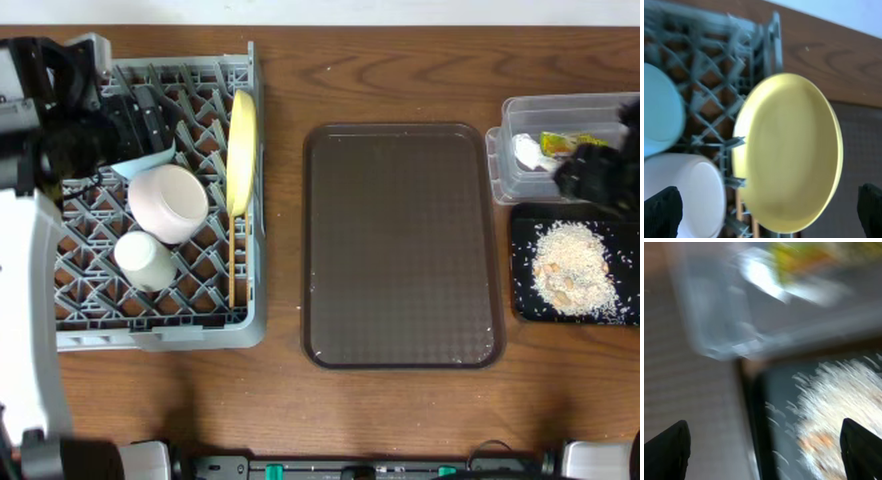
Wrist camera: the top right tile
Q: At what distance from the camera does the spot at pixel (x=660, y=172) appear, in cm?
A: I'd estimate 21.8 cm.
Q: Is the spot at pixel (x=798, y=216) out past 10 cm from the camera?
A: yep
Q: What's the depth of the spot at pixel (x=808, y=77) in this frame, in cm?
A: 45.6 cm, roughly.
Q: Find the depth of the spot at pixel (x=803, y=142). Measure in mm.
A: It's roughly 257 mm from the lens.
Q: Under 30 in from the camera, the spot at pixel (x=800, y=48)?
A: yep
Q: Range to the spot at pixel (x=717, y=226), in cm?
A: Roughly 24.9 cm.
